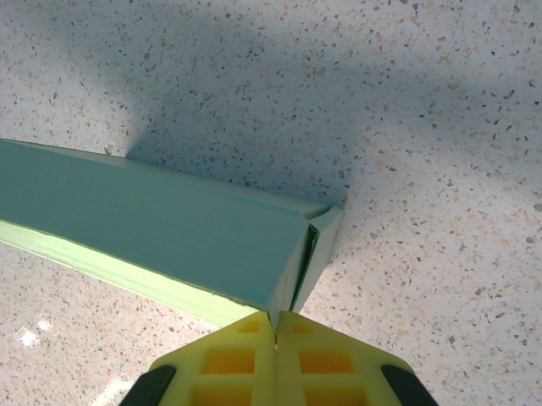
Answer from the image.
From the camera, how far is the surface at (94, 356) in mm?
262 mm
From the camera, how far is the surface at (182, 198) in mm?
103 mm
From the camera, how far is the surface at (465, 392) in mm?
185 mm
From the camera, how far is the surface at (434, 151) in mm?
179 mm
From the camera, how far is the surface at (81, 169) in mm?
115 mm
From the camera, how far is the surface at (183, 58) in mm?
217 mm
Find the depth of the surface at (251, 58). (in mm)
204 mm
